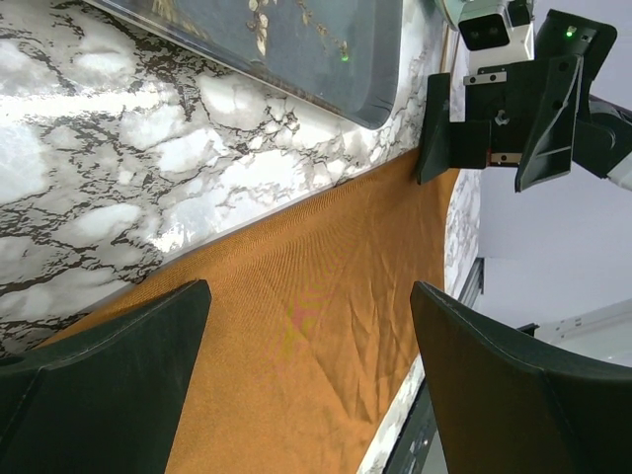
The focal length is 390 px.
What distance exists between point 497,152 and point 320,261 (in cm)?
27.0

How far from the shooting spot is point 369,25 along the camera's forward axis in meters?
0.257

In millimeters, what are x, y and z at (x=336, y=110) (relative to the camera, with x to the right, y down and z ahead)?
(9, -70, 205)

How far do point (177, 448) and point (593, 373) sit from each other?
145mm

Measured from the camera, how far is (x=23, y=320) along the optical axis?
101 millimetres

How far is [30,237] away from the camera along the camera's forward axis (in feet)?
0.330

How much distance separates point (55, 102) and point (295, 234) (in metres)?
0.127

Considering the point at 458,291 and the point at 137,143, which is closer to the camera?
the point at 137,143

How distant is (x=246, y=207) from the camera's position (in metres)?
0.174

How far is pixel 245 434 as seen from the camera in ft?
0.609

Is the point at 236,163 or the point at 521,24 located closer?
the point at 236,163

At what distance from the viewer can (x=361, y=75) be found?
253mm

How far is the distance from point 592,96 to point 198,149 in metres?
0.464

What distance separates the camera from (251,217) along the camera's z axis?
6.98 inches

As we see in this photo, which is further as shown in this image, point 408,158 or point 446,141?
point 446,141

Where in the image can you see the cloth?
(325,337)

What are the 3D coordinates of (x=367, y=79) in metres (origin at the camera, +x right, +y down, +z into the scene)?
(0.034, -0.111, 0.263)

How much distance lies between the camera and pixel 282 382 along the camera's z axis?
211 millimetres
